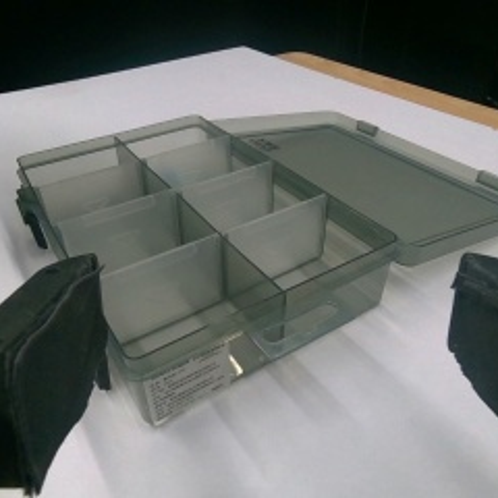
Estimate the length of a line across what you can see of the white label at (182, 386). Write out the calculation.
Actual size ~ 3.5 cm
Edge pixels: (148, 403), (230, 363)
Apparent size = sqrt((230 - 148)**2 + (403 - 363)**2) = 91 px
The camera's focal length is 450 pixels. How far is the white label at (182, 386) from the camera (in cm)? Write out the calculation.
Distance = focal length * actual size / apparent size = 450 * 3.5 / 91 = 17.3 cm
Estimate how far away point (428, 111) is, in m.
0.430
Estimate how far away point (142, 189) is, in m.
0.281
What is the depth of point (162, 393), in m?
0.166
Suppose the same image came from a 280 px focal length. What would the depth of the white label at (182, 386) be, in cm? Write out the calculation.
Distance = focal length * actual size / apparent size = 280 * 3.5 / 91 = 10.8 cm
